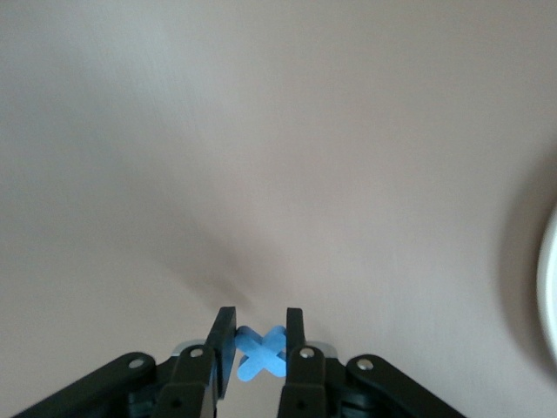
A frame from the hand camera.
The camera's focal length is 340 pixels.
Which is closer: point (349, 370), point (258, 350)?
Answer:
Point (349, 370)
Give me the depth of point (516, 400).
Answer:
0.216 metres
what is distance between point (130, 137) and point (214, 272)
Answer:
0.095 metres
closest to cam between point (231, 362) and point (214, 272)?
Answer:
Point (231, 362)
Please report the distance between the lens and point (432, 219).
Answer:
0.210 metres
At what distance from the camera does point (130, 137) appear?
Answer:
0.200 metres
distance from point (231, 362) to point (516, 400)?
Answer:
0.196 metres
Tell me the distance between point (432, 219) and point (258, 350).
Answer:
0.133 metres
